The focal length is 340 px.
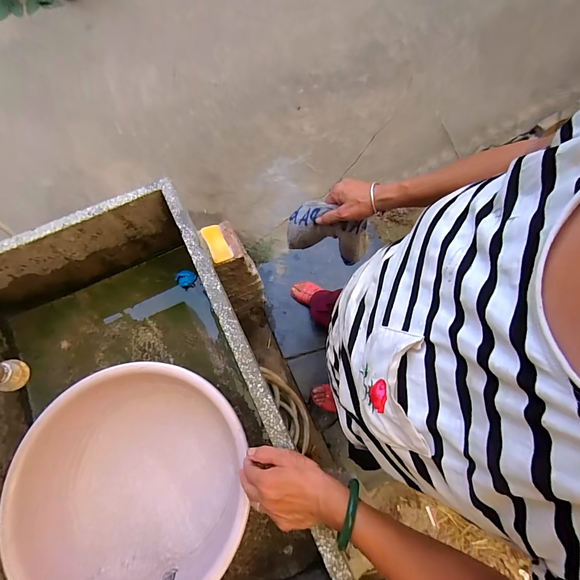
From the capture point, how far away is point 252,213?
1.608m

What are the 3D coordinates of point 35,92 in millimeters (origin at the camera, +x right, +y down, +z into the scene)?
(-1310, -1019, 1734)

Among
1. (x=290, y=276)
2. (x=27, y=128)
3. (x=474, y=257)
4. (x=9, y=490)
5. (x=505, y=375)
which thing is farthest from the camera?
(x=27, y=128)

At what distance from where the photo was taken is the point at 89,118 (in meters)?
1.843

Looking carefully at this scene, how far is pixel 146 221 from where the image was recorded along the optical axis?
0.688 metres

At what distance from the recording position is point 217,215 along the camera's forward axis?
1676 mm

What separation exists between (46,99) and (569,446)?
2361 mm

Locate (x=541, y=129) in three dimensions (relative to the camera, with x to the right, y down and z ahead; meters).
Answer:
(1.184, -0.757, 1.584)

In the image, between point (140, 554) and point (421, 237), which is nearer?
point (421, 237)

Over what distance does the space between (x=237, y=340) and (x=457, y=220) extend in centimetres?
35.1

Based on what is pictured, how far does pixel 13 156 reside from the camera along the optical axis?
1.764 metres

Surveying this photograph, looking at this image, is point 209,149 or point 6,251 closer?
point 6,251

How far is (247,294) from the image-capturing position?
1.141 m

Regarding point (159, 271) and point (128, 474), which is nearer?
point (128, 474)

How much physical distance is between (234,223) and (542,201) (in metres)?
1.486

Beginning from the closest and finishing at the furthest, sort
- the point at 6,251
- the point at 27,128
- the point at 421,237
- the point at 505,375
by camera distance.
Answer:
the point at 505,375 < the point at 421,237 < the point at 6,251 < the point at 27,128

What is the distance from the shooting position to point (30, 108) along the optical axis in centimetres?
172.4

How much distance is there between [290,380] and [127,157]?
1643 mm

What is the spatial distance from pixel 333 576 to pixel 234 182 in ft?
5.300

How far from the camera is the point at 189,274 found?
0.784m

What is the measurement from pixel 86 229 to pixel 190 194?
1118 mm

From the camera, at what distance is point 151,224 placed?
705 millimetres

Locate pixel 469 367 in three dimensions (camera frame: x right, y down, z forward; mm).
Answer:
(127, 55, 237)
